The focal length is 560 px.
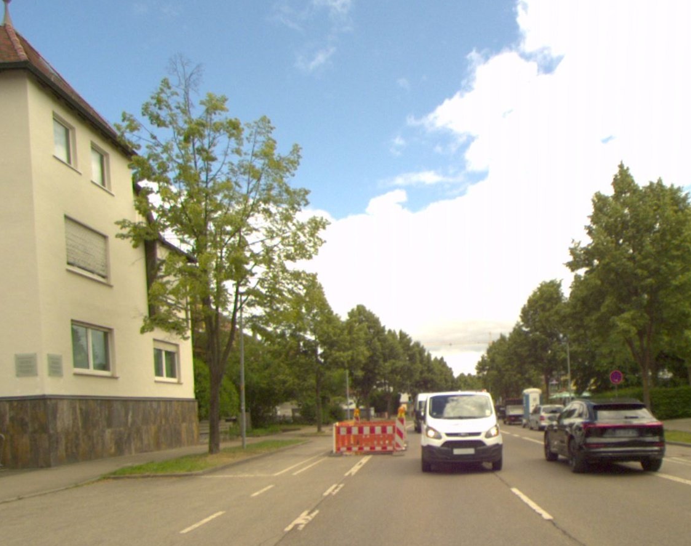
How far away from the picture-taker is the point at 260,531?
7.68m

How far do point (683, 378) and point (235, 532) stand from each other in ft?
141

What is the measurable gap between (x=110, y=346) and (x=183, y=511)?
11726 millimetres

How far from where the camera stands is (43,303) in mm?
17186

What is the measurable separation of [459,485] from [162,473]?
793 cm

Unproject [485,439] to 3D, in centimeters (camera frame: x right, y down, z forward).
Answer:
(353, 408, 1321)

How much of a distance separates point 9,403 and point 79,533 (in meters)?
9.67

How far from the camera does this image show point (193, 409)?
82.0 feet

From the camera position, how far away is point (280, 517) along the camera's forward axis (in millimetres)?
8653

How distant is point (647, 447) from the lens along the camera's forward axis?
9.20m

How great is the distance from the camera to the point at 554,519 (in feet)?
23.7

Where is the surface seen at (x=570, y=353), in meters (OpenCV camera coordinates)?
(15.72, 5.26, 36.99)

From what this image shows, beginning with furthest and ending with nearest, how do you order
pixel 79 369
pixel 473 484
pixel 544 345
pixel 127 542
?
pixel 544 345 > pixel 79 369 > pixel 473 484 > pixel 127 542

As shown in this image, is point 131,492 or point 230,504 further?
point 131,492

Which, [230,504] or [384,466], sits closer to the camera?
[230,504]

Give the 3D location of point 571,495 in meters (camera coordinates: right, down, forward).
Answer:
(4.17, 3.96, 9.20)

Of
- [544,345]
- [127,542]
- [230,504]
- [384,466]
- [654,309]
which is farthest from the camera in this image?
[544,345]

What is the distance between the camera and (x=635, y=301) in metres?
21.4

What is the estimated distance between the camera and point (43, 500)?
12.0 m

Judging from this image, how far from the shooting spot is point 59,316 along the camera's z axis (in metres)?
17.7

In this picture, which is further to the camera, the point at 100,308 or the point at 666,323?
the point at 666,323

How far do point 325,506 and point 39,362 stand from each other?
35.3 feet

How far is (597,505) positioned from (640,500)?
92 cm
